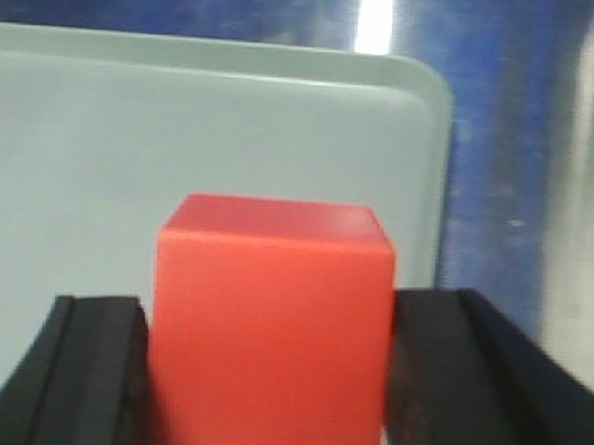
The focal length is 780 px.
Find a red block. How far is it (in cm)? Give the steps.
Location: (270, 338)
Edges: (154, 326), (388, 345)
Apparent span = sqrt((388 - 154)^2 + (345 - 326)^2) = 235 px
True span: about 3.1 cm
Distance = focal length * true span / apparent span = 780 * 3.1 / 235 = 10.3 cm
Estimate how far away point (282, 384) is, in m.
0.103
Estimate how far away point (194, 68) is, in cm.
41.6
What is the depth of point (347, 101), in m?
0.388
